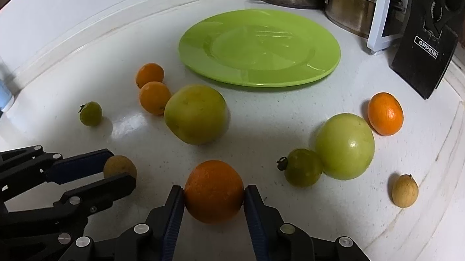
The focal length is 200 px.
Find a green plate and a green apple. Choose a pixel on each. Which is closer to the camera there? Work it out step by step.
Green plate: pixel (252, 47), depth ≈ 25.1 cm
Green apple: pixel (195, 114), depth ≈ 14.1 cm
Compare the depths: 14.1 < 25.1
Closer to the camera: green apple
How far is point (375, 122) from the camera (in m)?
0.144
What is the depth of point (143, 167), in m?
0.169
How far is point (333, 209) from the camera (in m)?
0.123
